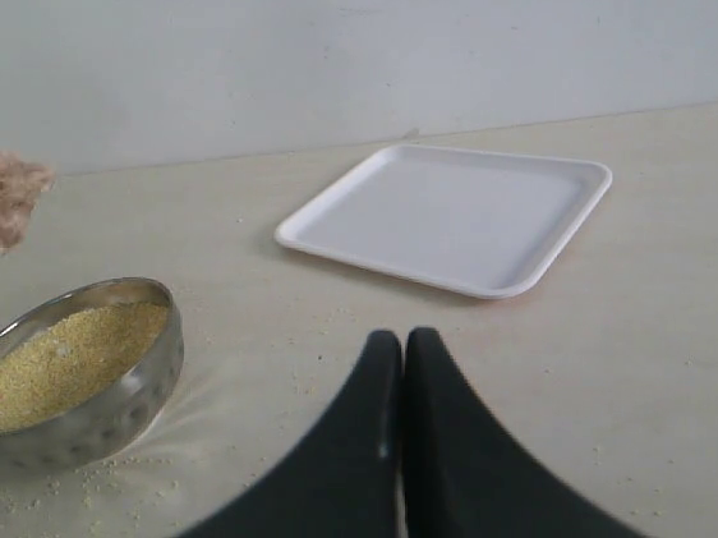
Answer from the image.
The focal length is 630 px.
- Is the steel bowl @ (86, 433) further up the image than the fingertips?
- No
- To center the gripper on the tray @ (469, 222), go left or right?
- Right
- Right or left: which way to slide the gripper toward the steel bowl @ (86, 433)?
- Left
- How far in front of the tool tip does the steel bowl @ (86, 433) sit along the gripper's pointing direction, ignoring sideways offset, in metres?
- Approx. 0.184 metres
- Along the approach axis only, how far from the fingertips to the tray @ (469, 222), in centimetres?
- Approx. 38.9 centimetres
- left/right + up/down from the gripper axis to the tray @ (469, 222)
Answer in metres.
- Right by 0.059 metres, down by 0.127 metres
